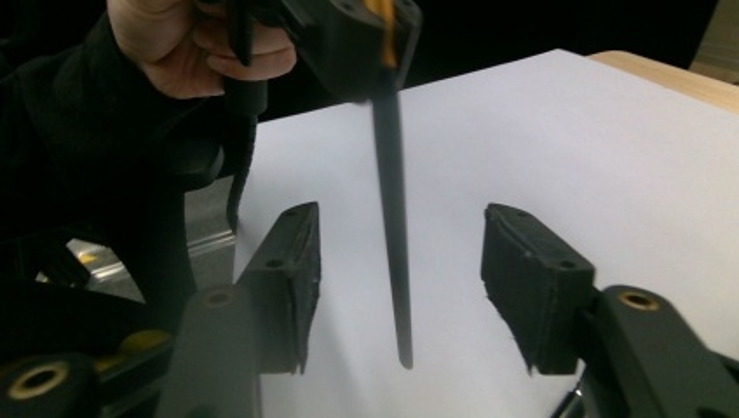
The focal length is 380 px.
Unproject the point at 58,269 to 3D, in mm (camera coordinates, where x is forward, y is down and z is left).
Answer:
(1262, 206, 1044)

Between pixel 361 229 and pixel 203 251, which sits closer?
pixel 361 229

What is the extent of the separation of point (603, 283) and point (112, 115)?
0.346 m

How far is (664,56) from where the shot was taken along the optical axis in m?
1.080

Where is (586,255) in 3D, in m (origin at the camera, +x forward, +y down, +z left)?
(0.268, 0.034, -0.155)

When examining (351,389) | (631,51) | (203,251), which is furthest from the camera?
(203,251)

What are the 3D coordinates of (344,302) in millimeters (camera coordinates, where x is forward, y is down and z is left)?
(271, 68, 18)

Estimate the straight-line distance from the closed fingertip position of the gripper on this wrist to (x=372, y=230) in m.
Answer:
0.214

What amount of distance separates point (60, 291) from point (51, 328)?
0.032 meters

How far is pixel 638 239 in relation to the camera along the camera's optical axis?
271mm

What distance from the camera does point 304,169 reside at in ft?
1.395

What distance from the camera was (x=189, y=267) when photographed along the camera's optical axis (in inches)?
18.59

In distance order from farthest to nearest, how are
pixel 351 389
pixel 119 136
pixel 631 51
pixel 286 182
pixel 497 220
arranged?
pixel 631 51
pixel 286 182
pixel 119 136
pixel 351 389
pixel 497 220

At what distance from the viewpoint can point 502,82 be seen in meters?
0.517

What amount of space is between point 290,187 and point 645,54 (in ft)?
3.811

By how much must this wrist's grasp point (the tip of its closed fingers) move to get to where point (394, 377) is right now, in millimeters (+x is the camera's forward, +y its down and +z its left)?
(110, 93, -6)

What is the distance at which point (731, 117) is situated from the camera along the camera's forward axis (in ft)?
1.203

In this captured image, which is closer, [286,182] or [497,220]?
[497,220]

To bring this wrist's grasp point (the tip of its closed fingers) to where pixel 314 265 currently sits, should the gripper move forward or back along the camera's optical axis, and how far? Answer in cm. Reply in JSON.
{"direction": "back", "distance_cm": 1.8}

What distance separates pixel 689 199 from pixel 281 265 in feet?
1.137

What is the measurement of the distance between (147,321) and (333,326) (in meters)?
0.241

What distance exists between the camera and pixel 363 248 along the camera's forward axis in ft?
1.022

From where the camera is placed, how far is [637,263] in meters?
0.255

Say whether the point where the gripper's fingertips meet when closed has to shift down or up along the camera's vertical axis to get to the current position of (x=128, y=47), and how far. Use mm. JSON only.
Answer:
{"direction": "up", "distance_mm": 89}

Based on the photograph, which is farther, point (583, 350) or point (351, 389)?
point (351, 389)

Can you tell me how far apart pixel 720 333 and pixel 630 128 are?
9.40 inches

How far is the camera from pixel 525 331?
80mm
